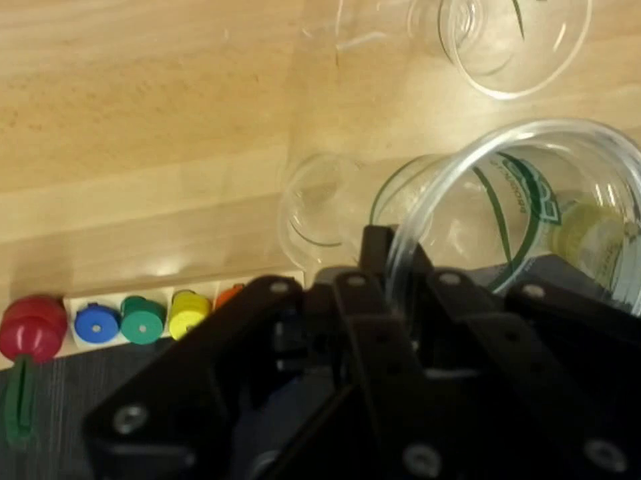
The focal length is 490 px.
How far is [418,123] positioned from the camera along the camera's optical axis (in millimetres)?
437

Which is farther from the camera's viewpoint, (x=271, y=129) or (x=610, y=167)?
(x=271, y=129)

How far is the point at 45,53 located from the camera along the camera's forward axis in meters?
0.357

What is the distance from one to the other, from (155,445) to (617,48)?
1.688 feet

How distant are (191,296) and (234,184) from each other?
4.37 inches

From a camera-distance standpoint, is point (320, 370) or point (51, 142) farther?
point (51, 142)

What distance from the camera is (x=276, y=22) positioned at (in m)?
0.379

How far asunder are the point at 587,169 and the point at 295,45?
0.269 m

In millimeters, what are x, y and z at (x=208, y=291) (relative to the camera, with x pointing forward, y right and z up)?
(458, -105, -49)

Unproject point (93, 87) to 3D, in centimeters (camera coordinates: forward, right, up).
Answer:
(37.2, -17.4, 11.7)

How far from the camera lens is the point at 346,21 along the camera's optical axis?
1.277ft

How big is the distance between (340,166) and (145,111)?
6.63 inches

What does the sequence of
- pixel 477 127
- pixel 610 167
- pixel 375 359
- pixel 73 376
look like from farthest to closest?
pixel 73 376 → pixel 477 127 → pixel 610 167 → pixel 375 359

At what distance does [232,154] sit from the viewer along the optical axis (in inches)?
16.31

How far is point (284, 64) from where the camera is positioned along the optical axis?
39.2cm

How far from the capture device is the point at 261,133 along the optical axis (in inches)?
16.20

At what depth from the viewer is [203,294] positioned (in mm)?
458

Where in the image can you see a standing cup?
(316,207)
